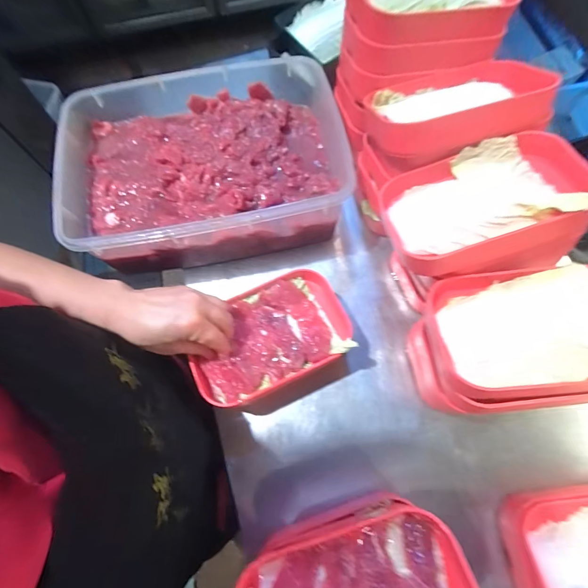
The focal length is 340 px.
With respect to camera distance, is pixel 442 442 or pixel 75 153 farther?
pixel 75 153

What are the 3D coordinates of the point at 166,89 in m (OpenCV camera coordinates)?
(-0.185, -0.297, 0.488)

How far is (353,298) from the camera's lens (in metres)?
0.485

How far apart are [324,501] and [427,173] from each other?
1.310 feet

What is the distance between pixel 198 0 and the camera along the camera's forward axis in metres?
1.596

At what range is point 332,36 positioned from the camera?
50.6 cm

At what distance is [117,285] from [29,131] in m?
1.161

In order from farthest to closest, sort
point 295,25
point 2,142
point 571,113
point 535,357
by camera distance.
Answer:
point 571,113
point 2,142
point 295,25
point 535,357

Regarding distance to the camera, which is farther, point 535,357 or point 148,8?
point 148,8

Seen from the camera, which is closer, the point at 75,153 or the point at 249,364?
the point at 249,364

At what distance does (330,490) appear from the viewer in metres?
0.403

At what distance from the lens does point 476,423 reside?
0.424m

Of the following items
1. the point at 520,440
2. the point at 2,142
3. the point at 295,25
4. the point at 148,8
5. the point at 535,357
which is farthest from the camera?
the point at 148,8

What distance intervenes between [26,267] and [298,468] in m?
0.367

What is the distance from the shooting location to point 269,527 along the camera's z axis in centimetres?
39.0

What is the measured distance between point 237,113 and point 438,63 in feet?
0.910

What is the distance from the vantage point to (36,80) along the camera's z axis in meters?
1.418

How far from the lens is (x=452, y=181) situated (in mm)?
372

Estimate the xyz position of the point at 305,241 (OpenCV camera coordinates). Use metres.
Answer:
(0.017, -0.077, 0.493)

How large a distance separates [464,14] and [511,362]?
382mm

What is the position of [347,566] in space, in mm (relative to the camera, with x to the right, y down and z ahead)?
(45, 229, 282)

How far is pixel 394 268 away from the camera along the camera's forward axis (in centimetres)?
48.7

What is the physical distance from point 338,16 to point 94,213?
17.86 inches
